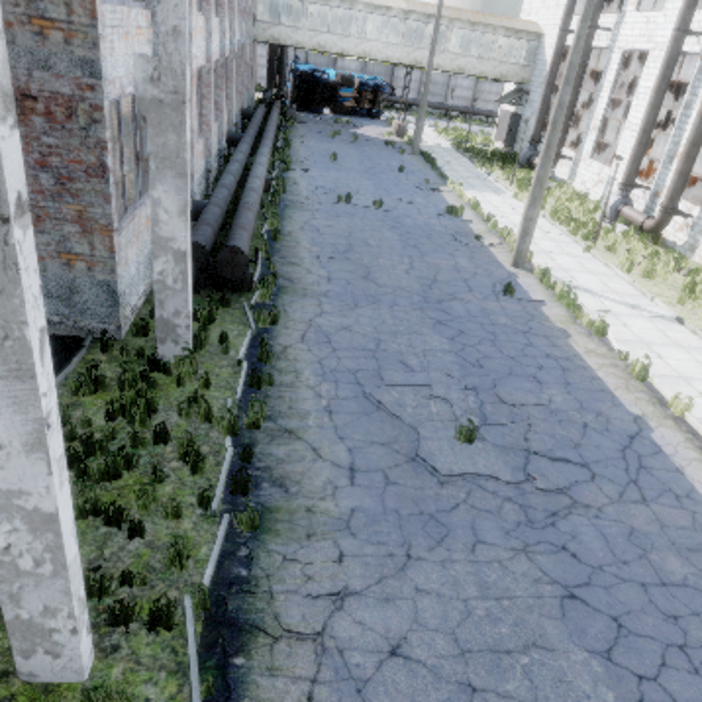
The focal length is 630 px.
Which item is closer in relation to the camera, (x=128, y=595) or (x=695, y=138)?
(x=128, y=595)

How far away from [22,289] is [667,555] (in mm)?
8599

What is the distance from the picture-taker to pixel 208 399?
1088 centimetres

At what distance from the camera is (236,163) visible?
23.6 meters

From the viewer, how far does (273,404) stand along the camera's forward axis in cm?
1099

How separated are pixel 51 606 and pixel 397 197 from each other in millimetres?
25729

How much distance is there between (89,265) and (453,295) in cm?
964

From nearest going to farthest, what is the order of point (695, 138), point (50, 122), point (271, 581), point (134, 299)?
point (271, 581) < point (50, 122) < point (134, 299) < point (695, 138)

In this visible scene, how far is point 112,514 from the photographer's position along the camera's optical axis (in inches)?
304

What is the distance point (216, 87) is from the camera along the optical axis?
27.4 m

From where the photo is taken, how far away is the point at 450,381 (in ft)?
41.7

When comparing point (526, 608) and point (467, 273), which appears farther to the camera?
point (467, 273)

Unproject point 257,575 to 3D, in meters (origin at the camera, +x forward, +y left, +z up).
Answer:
(7.17, 1.11, -2.69)

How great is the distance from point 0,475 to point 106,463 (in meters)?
3.81

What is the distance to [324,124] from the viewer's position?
161 ft

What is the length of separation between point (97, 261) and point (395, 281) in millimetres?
8614

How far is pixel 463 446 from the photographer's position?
10.5 meters

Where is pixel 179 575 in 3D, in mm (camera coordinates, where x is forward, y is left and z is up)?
(7054, 2017, -2649)

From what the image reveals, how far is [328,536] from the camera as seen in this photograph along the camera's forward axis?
26.3ft

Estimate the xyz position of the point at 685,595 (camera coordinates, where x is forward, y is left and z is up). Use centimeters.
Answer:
(782, -443, -323)

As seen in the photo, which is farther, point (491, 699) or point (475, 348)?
point (475, 348)

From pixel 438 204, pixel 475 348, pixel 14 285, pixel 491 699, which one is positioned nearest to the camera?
pixel 14 285

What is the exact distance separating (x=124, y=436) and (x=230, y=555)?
309cm
